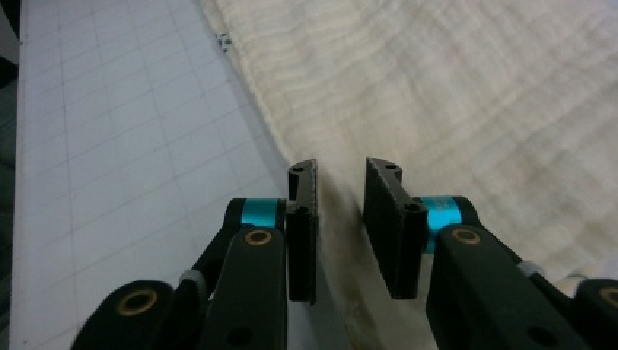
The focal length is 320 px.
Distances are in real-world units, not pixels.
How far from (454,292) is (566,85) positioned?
113mm

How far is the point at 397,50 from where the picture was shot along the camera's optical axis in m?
0.148

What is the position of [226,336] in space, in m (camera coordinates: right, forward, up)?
(-0.012, 0.046, -0.023)

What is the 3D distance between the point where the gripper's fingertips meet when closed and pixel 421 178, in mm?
33

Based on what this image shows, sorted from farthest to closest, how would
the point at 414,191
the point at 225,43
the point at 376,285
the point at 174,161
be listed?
the point at 225,43
the point at 174,161
the point at 414,191
the point at 376,285

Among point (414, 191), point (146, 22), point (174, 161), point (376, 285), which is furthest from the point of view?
point (146, 22)

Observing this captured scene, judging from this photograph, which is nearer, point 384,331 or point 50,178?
point 384,331

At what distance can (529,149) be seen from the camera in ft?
0.373

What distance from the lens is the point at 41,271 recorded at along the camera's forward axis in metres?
0.124

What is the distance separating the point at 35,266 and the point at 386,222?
0.139 m

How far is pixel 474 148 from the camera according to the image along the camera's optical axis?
0.386 feet

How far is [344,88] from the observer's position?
0.466ft

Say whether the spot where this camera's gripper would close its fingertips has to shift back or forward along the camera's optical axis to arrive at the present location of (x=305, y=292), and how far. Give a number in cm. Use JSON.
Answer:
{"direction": "back", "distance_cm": 3.6}

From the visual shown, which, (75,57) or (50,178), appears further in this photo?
(75,57)

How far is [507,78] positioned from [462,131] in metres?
0.034

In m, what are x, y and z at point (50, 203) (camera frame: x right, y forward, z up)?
(-0.115, 0.140, -0.013)

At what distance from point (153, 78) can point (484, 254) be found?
0.565 ft

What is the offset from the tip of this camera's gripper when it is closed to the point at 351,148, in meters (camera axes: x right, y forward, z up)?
(0.008, 0.014, 0.017)

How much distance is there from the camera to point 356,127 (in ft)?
0.430

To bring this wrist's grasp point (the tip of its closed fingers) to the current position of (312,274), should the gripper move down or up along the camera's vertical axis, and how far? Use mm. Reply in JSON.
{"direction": "down", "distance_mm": 17}

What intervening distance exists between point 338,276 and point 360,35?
4.62 inches

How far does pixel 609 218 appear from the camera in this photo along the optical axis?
0.324 feet

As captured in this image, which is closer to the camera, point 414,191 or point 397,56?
point 414,191

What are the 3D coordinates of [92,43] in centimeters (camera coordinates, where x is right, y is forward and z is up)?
(-13.4, 19.4, 8.1)

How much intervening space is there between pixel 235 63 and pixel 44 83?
11.8cm

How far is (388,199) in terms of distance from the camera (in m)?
0.078

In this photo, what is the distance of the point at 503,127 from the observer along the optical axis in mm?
119
